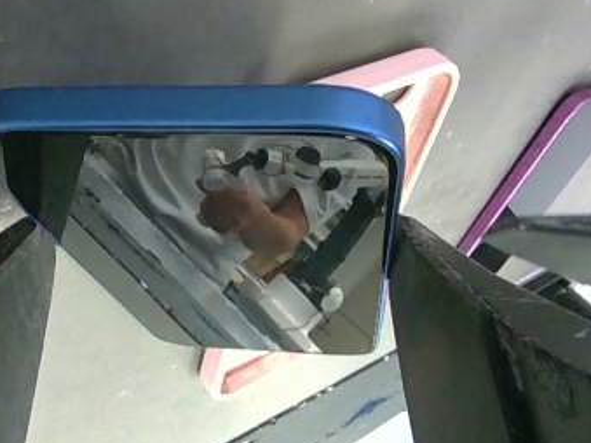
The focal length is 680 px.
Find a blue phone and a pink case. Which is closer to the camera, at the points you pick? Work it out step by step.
Blue phone: at (230, 208), depth ≈ 12.6 cm
Pink case: at (421, 77), depth ≈ 20.6 cm
Comparison: 12.6 < 20.6
Closer to the camera: blue phone
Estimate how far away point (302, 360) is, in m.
0.338
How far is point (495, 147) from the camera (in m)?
0.314
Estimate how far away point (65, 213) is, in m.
0.138
